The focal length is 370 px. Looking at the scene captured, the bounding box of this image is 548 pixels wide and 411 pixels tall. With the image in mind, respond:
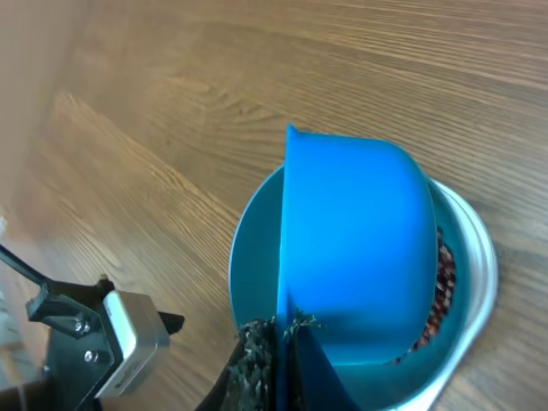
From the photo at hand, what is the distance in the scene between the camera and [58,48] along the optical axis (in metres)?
0.80

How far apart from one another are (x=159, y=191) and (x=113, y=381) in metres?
0.36

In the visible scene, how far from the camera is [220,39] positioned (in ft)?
1.64

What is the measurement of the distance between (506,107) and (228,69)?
12.92 inches

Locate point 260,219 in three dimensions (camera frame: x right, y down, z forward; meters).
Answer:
(-0.010, 0.011, 0.289)

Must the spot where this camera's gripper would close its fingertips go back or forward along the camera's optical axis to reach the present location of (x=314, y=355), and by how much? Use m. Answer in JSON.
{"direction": "back", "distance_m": 0.023}

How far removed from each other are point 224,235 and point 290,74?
0.20 metres

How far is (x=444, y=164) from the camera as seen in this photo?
298 millimetres

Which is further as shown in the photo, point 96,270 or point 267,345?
point 96,270

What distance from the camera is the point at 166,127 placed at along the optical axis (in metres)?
0.54

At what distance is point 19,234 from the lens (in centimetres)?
77.6

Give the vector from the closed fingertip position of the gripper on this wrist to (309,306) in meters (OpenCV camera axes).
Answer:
(0.006, -0.008, 0.002)

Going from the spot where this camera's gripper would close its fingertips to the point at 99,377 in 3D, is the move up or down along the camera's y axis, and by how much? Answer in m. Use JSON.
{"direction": "down", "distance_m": 0.051}

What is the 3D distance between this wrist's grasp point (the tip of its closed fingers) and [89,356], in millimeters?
143

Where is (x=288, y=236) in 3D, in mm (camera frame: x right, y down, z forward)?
(4, 8, 98)

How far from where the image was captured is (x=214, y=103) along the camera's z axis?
48.4cm

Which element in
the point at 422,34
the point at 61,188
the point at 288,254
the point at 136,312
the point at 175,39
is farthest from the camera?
the point at 61,188

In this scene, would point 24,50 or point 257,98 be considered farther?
point 24,50

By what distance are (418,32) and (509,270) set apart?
22.2 cm

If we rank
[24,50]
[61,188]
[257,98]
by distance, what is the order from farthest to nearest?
[24,50], [61,188], [257,98]

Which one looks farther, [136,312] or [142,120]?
[142,120]

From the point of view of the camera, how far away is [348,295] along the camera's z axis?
0.10 metres

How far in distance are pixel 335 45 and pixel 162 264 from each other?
0.34m

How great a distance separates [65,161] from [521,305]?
2.451 feet

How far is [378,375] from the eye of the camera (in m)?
0.25

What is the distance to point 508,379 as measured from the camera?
9.74 inches

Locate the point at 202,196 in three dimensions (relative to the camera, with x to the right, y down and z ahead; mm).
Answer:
(-88, -11, 465)
